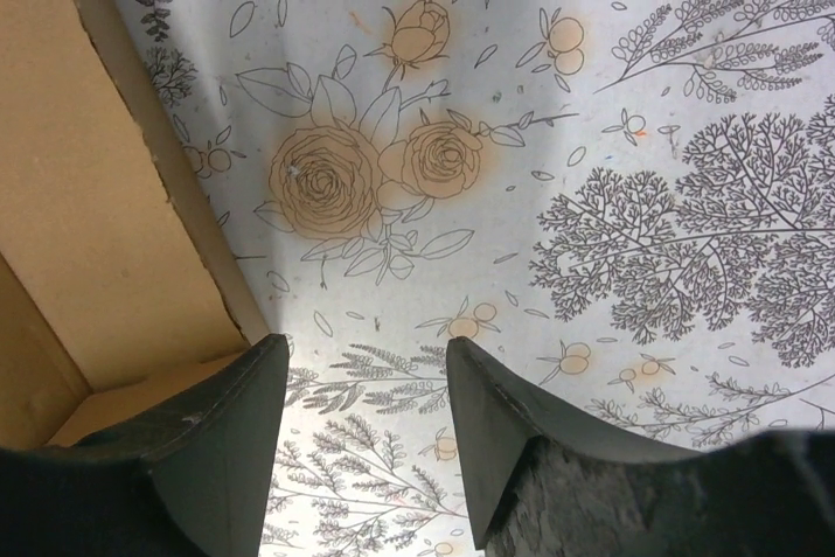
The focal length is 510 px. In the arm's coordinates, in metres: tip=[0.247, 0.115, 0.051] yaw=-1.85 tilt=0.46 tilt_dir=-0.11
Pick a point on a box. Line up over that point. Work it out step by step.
Box: pixel (60, 289)
Going straight down, the gripper lands at: (378, 280)
Error right in the image ~ -0.129 m
Error up in the image ~ -0.006 m
Image right, in the arm's axes = (cos(yaw), sin(yaw)) = (cos(-1.85), sin(-1.85)) = (-0.276, -0.961)
Image up, in the arm's axes = (-sin(yaw), cos(yaw)) = (0.961, -0.276)
Move = error right * image right + error up * image up = -0.129 * (-0.276, -0.961) + (-0.006) * (0.961, -0.276) = (0.030, 0.126) m
Target = tip + move = (0.247, 0.115) + (0.030, 0.126) = (0.277, 0.241) m
Distance to move = sqrt(0.030**2 + 0.126**2) = 0.130 m
Lined up to begin with (within 0.02 m)? 0.130 >= 0.02, so no
